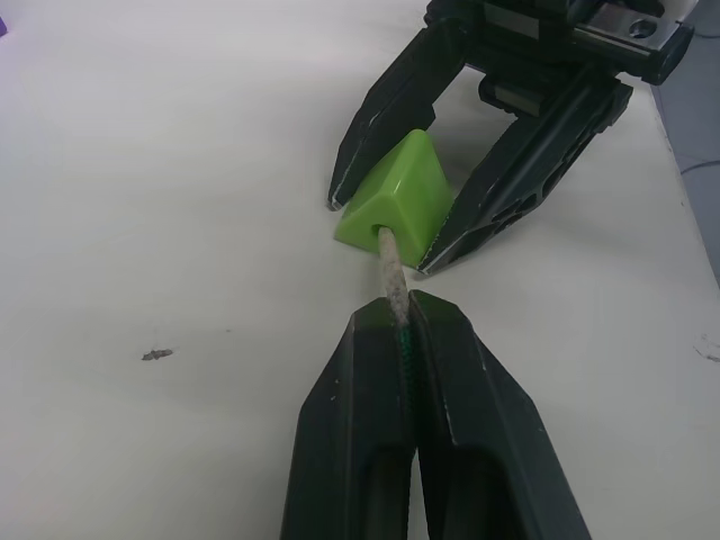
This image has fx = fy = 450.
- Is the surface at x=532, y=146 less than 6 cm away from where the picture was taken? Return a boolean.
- False
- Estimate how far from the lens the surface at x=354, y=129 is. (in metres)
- About 0.147 m.
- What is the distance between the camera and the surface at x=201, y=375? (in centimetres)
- About 11.5 cm.
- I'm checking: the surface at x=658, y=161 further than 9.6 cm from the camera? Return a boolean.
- True
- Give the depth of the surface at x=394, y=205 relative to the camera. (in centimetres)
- About 12.3 cm.
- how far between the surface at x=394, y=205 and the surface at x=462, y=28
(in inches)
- About 2.8 in.
